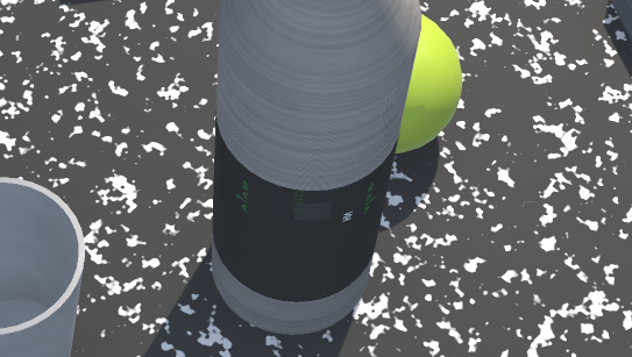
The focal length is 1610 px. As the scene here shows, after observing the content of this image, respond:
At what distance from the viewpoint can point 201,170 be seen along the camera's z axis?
3.025ft

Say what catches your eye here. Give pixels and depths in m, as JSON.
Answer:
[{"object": "cup", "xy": [0, 281], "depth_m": 0.853}, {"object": "bottle", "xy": [309, 109], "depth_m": 0.682}]

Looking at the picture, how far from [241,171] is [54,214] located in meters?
0.106

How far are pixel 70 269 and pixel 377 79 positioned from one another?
216 millimetres

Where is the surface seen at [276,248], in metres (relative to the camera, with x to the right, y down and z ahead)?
(-0.019, 0.034, 0.792)

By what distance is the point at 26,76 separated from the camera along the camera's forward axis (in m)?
0.947

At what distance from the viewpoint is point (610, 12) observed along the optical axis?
100.1 cm

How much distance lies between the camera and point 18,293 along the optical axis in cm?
86.4

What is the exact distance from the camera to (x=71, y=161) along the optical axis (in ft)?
3.016

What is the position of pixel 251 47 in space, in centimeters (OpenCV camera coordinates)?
(-2.7, -5.5, 67.4)

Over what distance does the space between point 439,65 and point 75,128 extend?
215 mm

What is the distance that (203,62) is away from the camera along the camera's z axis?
0.961m

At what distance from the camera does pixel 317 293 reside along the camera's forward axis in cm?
83.4

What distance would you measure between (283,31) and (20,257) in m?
0.246

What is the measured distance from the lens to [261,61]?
2.208 feet
